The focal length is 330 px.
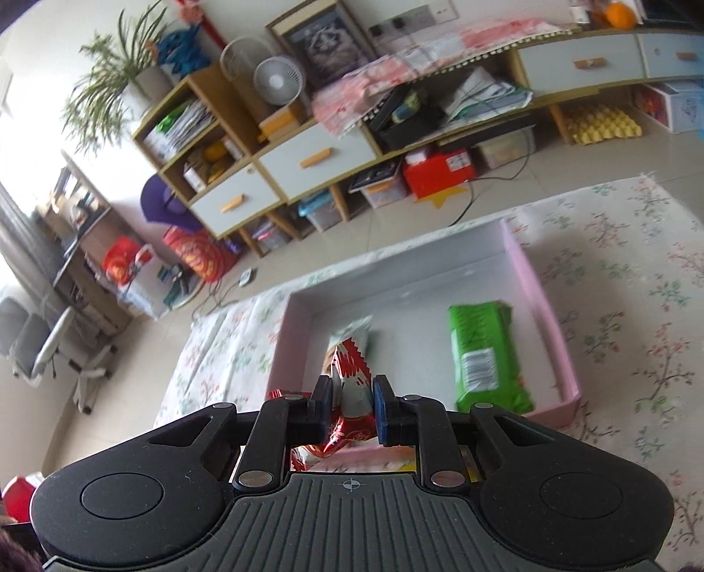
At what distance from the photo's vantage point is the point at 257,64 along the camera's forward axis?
0.923 metres

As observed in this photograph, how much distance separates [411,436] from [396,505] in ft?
0.127

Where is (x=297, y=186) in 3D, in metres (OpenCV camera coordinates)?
(-0.192, -0.409, 1.087)

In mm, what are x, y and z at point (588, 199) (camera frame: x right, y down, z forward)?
(271, -119, 291)

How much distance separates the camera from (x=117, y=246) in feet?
4.781

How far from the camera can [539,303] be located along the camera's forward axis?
0.754 ft

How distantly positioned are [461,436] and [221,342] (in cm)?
46.1

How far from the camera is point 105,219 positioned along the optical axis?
1.530 meters

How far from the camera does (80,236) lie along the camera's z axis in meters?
1.389

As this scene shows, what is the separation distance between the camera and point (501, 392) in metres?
0.188

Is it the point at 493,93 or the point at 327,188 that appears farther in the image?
the point at 327,188

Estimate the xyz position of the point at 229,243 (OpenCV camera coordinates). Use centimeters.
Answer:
(-55.0, -27.1, 138.5)

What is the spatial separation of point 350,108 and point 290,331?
0.789 m

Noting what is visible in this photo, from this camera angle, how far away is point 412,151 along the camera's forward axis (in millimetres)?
981

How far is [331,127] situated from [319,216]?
387 mm

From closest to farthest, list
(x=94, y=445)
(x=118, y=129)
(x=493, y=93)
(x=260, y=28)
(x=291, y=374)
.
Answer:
(x=291, y=374)
(x=493, y=93)
(x=260, y=28)
(x=118, y=129)
(x=94, y=445)

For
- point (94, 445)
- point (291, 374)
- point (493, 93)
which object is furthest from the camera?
point (94, 445)

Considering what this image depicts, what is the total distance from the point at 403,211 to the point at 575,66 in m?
0.780

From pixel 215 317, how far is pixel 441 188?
825 millimetres

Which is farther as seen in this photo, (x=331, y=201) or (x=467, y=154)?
(x=331, y=201)

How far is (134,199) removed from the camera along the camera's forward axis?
1470 mm

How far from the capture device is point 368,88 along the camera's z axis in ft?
2.660

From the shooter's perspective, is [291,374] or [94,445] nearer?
[291,374]
